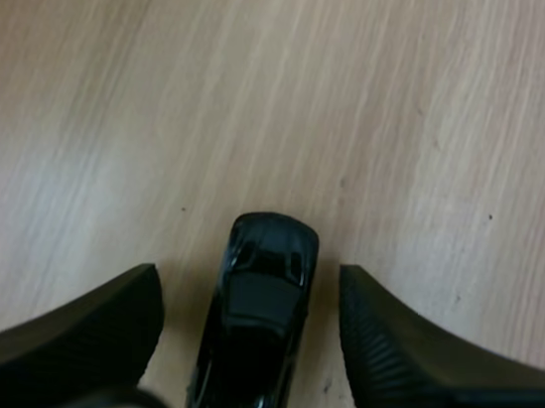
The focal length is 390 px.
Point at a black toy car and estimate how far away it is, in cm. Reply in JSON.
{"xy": [256, 316], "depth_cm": 10.4}
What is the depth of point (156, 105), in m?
0.13
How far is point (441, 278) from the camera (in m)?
0.13
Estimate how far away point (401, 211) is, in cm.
13.0
